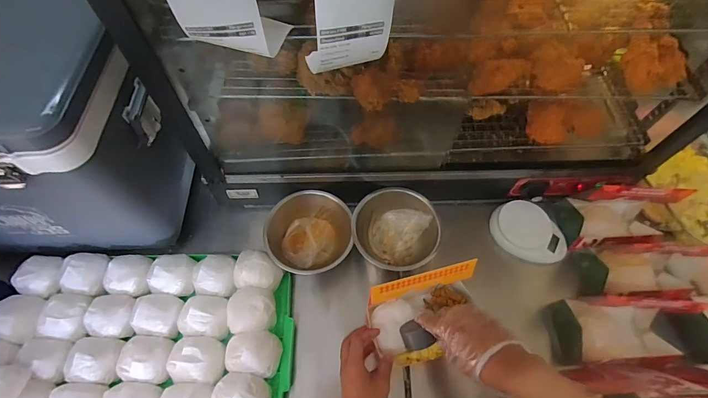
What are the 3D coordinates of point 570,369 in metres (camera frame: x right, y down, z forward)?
(0.397, 0.313, 0.659)

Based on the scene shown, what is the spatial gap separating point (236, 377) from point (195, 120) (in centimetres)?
42.2

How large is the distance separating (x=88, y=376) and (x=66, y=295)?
158 millimetres

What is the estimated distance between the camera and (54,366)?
0.598m

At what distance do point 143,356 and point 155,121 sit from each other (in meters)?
0.405

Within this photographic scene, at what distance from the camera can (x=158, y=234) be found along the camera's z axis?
0.737 metres

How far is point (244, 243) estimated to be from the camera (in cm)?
83.7

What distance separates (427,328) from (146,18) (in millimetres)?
554

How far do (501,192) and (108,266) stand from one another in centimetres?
81.1

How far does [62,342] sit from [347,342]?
51.2cm

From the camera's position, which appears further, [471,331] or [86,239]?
[86,239]

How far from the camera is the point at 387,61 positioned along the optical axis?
567 millimetres

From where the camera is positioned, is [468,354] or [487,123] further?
[487,123]

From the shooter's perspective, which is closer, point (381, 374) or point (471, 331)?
point (471, 331)

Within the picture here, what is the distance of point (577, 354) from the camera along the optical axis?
62.1 cm

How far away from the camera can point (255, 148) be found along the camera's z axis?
67.0cm

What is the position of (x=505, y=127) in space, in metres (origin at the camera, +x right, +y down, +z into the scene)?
(0.324, -0.153, 0.760)

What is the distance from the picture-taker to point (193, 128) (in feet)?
1.938

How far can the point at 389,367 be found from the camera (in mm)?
568

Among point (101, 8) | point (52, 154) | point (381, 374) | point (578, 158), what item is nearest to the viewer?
point (101, 8)

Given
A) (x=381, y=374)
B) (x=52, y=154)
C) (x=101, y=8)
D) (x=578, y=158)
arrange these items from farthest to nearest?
(x=578, y=158), (x=381, y=374), (x=52, y=154), (x=101, y=8)

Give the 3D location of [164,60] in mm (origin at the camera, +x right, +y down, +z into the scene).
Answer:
(-254, -184, 466)

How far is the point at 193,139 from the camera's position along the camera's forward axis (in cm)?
61.6
